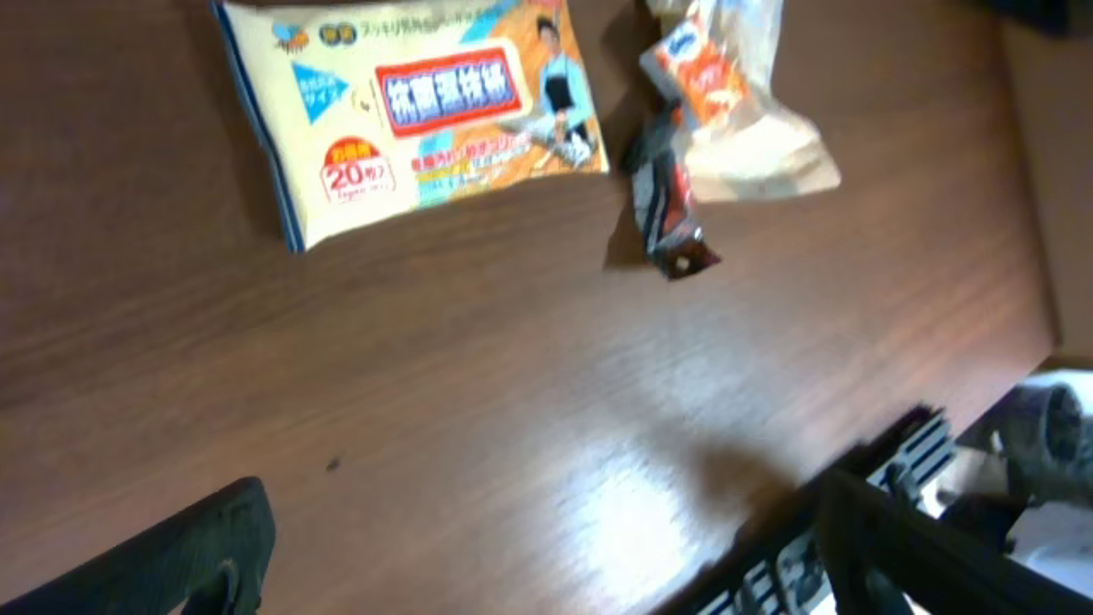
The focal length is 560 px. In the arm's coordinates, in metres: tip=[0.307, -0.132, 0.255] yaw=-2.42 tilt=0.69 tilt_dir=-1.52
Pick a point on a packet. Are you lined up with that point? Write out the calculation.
Packet: at (419, 99)
Where the gripper would land, going straight down: (343, 389)
Error right in the picture ≈ 0.034 m
Error up in the picture ≈ 0.174 m
Picture right, in the arm's axes = (cos(yaw), sin(yaw)) = (cos(-2.42), sin(-2.42)) = (-0.751, -0.661)
Picture up, in the arm's axes = (-sin(yaw), cos(yaw)) = (0.661, -0.751)
Move = error right × picture right + error up × picture up = 0.034 × (-0.751, -0.661) + 0.174 × (0.661, -0.751) = (0.089, -0.153) m
Target = tip + move = (0.307, -0.132) + (0.089, -0.153) = (0.396, -0.285) m
Distance to move = √(0.089² + (-0.153)²) = 0.177 m
Lined up (within 0.02 m)? 0.177 ≥ 0.02, so no
